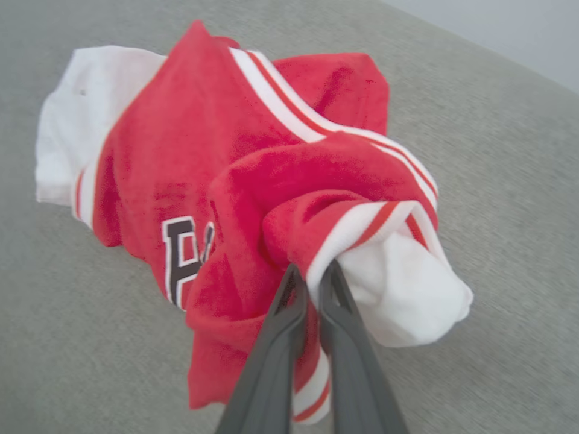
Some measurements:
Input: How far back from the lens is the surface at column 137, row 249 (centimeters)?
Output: 18.5 cm.
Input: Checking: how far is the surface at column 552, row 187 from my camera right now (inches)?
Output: 7.8 in.
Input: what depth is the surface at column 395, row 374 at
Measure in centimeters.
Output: 16.0 cm.
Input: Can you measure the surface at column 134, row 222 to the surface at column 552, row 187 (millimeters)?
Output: 270 mm.
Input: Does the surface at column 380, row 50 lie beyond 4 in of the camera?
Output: Yes.
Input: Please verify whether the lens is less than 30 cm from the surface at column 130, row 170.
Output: Yes.
